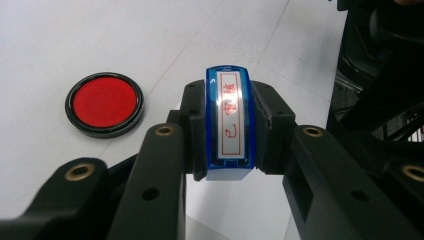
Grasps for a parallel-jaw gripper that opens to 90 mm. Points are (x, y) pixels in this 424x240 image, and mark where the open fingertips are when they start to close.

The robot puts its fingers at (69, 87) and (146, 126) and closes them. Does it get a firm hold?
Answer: Yes

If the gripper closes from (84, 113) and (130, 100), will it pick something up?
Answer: No

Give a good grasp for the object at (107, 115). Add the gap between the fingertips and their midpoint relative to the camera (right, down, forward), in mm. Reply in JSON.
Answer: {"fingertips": [[57, 122], [151, 92]], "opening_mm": 90, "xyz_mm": [-102, -13, 213]}

